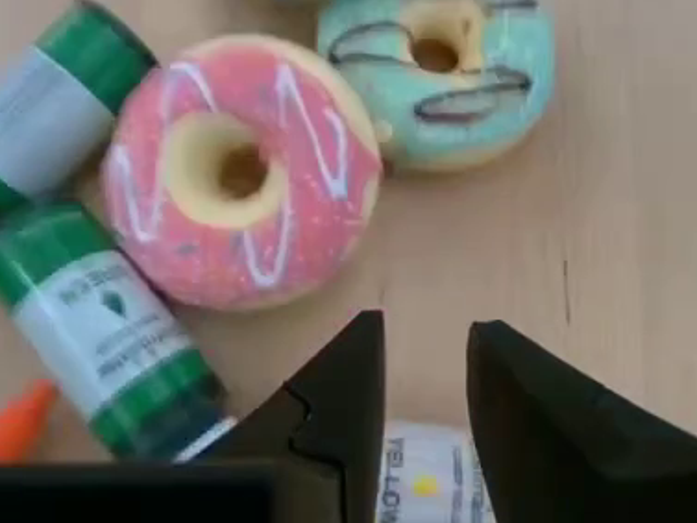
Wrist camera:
Q: In a coordinate system for this image where y increases upward, would the yellow-labelled bottle @ (x=422, y=472) get a higher y value than the mint-green doughnut @ (x=435, y=56)?
A: no
Q: If the image is rotated 180 degrees, which side of the pink frosted doughnut @ (x=241, y=170) does the yellow-labelled bottle @ (x=422, y=472) end up on: left or right?
A: left
